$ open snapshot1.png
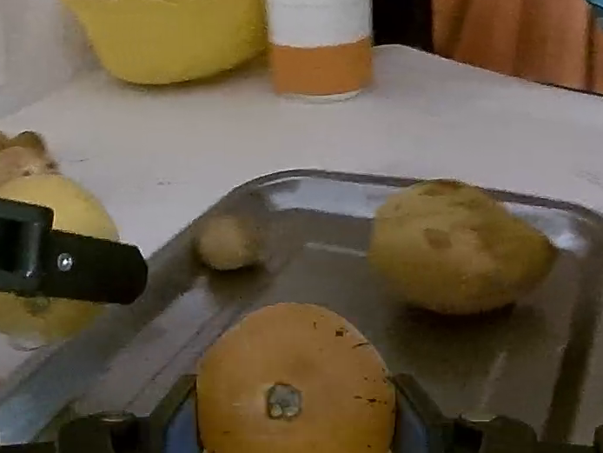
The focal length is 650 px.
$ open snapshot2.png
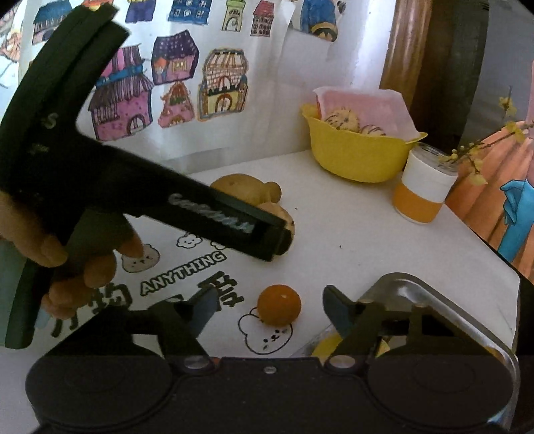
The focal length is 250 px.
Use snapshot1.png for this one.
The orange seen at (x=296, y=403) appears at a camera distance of 0.114 meters.
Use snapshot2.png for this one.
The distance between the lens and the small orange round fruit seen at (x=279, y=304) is 0.176 meters.
